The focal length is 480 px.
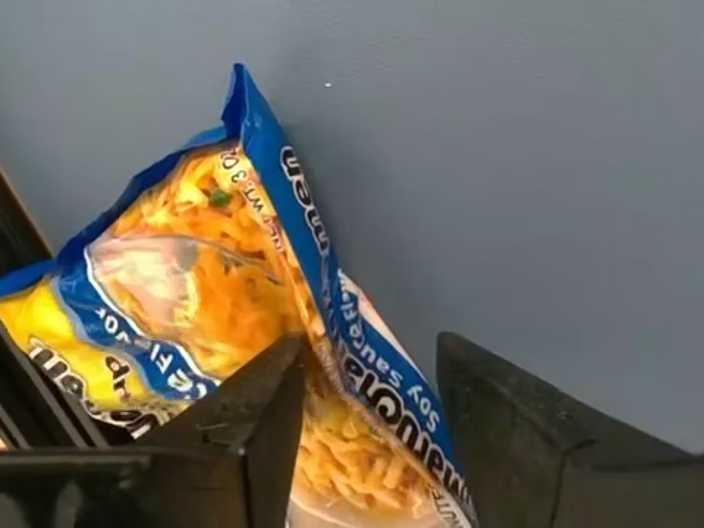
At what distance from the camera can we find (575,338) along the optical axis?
0.345 feet

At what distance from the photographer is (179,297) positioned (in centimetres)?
10.3

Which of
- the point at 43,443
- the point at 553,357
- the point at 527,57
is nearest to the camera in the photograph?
the point at 527,57

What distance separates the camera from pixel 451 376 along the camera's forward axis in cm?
9.5

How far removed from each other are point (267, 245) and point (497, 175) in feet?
0.160

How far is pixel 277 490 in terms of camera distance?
0.076 meters

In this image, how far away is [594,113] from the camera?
8.7 centimetres

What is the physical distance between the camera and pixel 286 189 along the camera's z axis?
0.312 feet

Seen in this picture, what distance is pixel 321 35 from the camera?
0.098 meters

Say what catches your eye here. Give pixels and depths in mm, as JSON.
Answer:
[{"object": "yellow-and-blue noodle packet", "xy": [200, 279], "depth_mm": 102}]

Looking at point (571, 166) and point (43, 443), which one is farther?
point (43, 443)

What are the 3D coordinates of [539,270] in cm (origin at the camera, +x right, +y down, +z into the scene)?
(3.9, 0.1, 10.2)

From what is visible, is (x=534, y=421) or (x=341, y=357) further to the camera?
(x=341, y=357)

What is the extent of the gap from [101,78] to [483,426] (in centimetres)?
12.4

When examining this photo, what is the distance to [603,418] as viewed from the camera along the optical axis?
68 millimetres

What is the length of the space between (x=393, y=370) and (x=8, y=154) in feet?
0.460

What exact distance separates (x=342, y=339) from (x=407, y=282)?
22 millimetres

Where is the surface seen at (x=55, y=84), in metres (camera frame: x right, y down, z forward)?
(-0.083, -0.050, 0.129)
